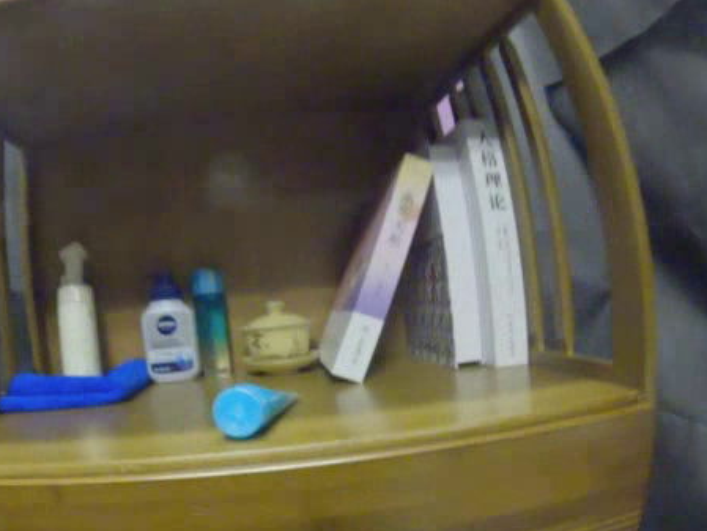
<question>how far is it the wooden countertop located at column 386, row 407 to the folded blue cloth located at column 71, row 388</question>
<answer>30.6cm</answer>
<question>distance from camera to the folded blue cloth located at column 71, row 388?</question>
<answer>42.1cm</answer>
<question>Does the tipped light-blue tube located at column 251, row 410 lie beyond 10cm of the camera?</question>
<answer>Yes</answer>
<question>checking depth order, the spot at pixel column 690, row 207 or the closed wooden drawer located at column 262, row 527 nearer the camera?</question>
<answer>The closed wooden drawer located at column 262, row 527</answer>
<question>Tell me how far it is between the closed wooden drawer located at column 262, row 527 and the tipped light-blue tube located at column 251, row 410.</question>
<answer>7.8cm</answer>
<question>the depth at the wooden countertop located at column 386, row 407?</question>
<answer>34.5cm</answer>
